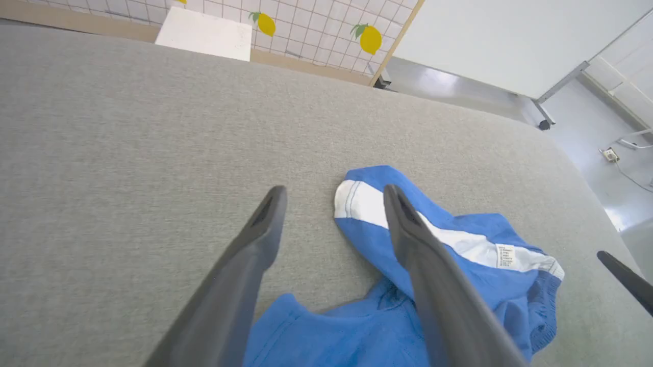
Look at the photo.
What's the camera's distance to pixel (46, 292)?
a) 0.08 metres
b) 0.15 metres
b)
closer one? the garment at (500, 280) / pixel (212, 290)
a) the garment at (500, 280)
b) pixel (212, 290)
b)
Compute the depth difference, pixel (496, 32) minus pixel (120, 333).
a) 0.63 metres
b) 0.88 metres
b)
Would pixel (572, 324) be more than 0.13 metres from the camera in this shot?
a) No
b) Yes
b)
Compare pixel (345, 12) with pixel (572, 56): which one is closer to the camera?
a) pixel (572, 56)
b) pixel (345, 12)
b)
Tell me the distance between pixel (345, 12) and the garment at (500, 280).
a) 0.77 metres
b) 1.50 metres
a)
